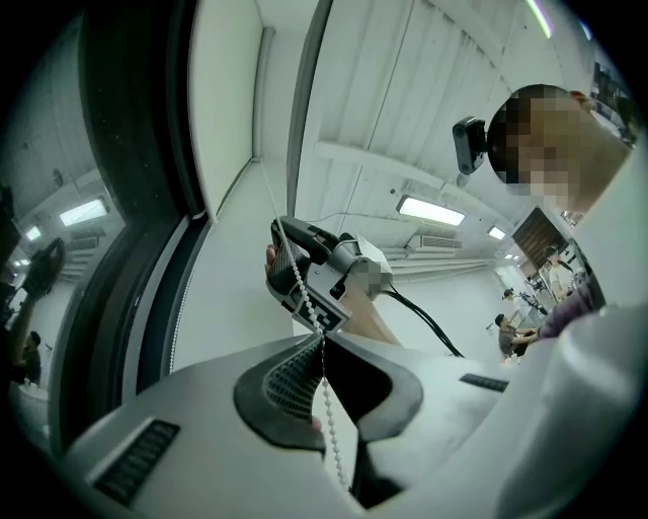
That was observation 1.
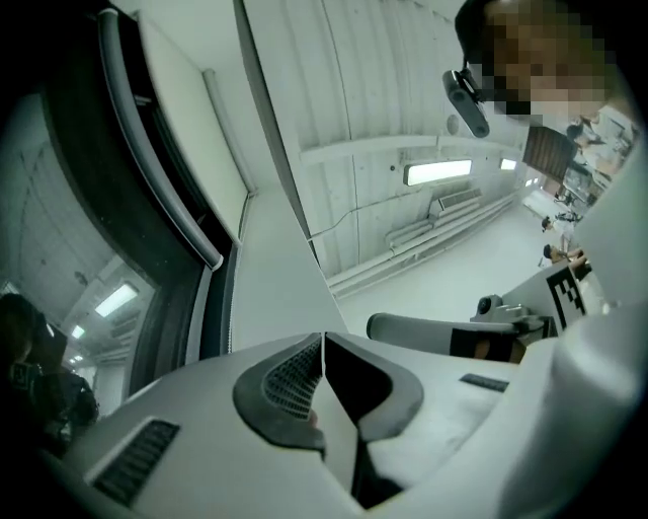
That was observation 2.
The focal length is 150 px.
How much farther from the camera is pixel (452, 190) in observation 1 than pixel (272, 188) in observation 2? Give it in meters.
0.51 meters
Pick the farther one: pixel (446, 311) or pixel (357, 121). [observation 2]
pixel (446, 311)
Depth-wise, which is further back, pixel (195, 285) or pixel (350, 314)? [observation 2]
pixel (350, 314)
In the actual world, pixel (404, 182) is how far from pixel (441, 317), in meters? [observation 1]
2.38 meters
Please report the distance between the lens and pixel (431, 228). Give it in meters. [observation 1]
2.15 meters
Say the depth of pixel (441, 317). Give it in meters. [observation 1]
2.25 meters
